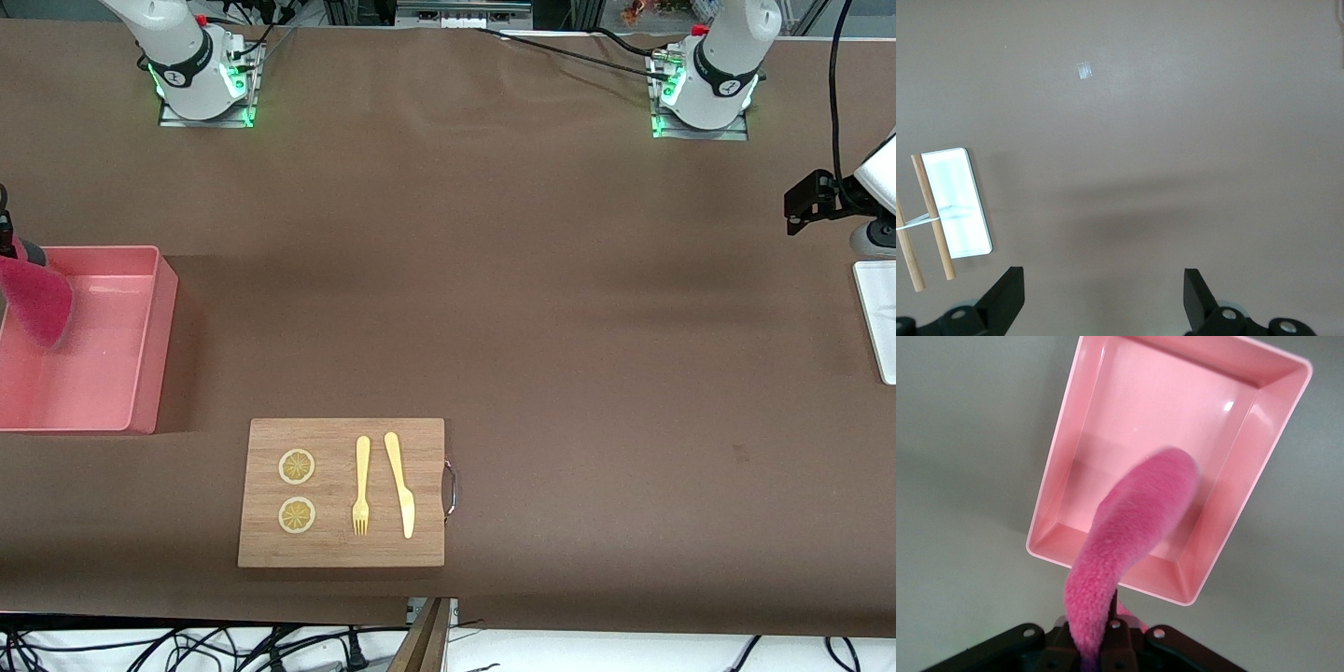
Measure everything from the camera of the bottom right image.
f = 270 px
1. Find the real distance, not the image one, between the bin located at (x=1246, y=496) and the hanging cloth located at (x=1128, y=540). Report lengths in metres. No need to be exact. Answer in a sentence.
From the bin located at (x=1246, y=496) to the hanging cloth located at (x=1128, y=540) it is 0.23 m.
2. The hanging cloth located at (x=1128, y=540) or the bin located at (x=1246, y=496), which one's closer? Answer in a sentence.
For the bin located at (x=1246, y=496) versus the hanging cloth located at (x=1128, y=540), closer to the camera is the hanging cloth.
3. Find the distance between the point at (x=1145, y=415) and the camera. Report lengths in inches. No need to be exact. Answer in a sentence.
In this image, the depth of the point at (x=1145, y=415) is roughly 15 in.
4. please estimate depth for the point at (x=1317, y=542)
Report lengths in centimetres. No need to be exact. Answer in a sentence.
The point at (x=1317, y=542) has a depth from the camera of 43 cm.
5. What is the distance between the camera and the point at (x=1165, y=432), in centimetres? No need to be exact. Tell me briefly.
The point at (x=1165, y=432) is at a depth of 40 cm.
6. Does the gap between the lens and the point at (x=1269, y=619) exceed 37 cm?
Yes.
